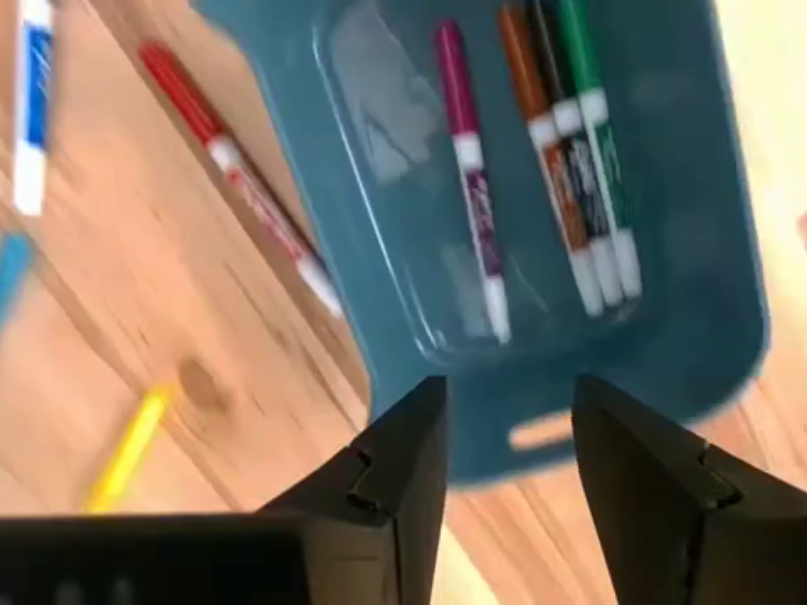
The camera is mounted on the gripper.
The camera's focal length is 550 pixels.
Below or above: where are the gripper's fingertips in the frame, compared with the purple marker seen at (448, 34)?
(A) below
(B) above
(A) below
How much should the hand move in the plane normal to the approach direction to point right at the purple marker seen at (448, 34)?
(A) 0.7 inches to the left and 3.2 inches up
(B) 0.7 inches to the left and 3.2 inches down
(A) 0.7 inches to the left and 3.2 inches up
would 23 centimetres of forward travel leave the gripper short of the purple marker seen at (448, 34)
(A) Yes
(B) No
(B) No
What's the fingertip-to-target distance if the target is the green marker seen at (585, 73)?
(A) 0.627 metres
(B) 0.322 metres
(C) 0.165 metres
(C) 0.165 metres
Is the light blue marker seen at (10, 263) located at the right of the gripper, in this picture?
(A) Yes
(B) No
(B) No
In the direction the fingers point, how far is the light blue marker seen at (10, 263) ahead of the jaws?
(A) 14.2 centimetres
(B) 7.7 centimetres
(A) 14.2 centimetres
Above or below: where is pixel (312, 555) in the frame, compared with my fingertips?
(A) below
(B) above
(A) below
